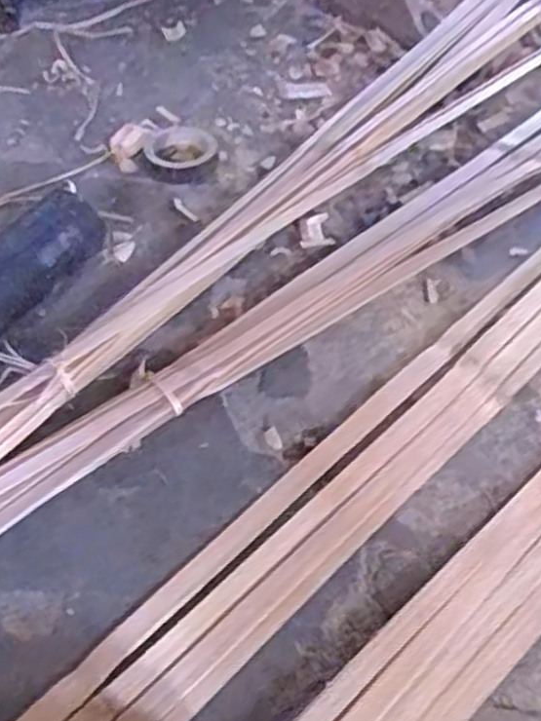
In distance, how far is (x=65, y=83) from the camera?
101.1cm

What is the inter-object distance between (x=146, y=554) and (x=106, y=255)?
34.5 centimetres

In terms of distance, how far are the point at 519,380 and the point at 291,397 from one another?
0.219 m

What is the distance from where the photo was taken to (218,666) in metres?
0.558

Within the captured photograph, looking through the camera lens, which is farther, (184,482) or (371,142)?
(371,142)

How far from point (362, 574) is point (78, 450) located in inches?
10.13

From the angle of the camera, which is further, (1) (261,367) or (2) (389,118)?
(2) (389,118)

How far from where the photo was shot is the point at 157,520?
0.628m

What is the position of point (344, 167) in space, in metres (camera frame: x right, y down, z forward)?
(0.077, -0.212, 0.893)

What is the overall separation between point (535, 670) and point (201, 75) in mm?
805

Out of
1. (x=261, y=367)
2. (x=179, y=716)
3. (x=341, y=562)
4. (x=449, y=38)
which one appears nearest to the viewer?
(x=179, y=716)

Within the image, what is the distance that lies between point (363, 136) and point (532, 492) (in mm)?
457

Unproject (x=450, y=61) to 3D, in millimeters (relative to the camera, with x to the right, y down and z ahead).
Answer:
(219, -371, 1038)

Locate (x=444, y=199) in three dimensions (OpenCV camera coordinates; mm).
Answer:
(187, -176, 904)

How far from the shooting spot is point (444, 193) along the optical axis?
90.9cm

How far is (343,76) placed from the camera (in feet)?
3.480

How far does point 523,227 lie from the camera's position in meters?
0.908

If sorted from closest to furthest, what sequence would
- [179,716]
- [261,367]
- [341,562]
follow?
[179,716] → [341,562] → [261,367]

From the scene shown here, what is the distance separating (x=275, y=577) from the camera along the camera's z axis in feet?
1.993

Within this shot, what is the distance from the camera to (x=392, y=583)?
62.7cm

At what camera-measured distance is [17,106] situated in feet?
3.159

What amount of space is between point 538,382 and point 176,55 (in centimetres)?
65.1

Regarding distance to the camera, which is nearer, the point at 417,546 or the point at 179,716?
the point at 179,716
